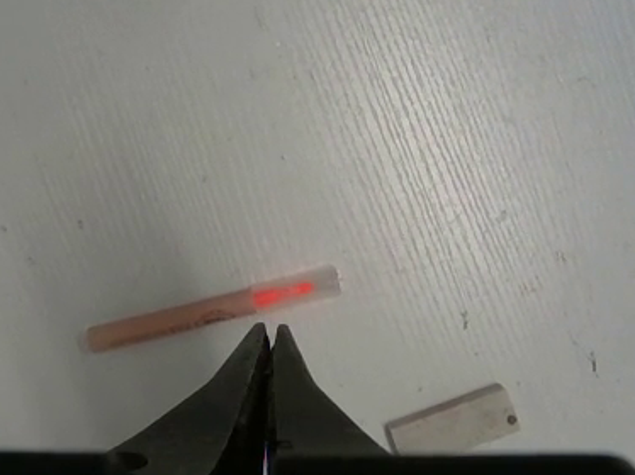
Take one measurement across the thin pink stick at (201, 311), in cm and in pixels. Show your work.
Real size ≈ 11.8 cm
Edges: (83, 341), (339, 278)
Size in the image = √((339 − 83)² + (341 − 278)²) = 264 px
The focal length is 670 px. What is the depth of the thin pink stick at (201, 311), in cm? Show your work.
Depth = focal length × real size ÷ size in the image = 670 × 11.8 ÷ 264 = 29.9 cm
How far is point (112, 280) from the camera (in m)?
0.300
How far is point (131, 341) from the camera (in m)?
0.298
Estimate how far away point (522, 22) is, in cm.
28.9
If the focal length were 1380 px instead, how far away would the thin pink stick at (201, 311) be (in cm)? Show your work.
Depth = focal length × real size ÷ size in the image = 1380 × 11.8 ÷ 264 = 61.7 cm
